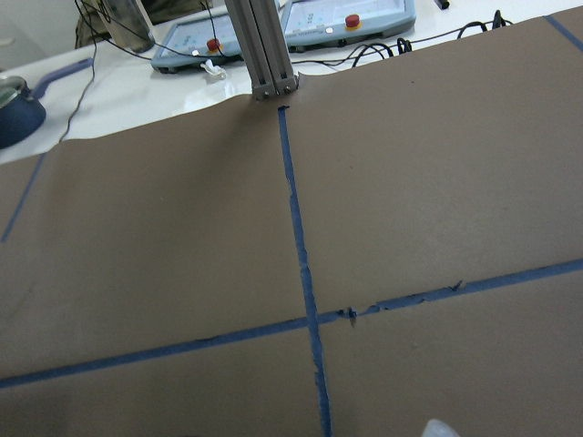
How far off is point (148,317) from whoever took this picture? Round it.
43 cm

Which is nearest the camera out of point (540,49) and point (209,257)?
point (209,257)

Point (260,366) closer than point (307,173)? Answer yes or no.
yes

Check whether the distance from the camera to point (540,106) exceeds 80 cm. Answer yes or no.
no

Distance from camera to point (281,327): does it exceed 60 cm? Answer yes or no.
no

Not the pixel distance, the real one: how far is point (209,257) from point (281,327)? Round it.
12 cm

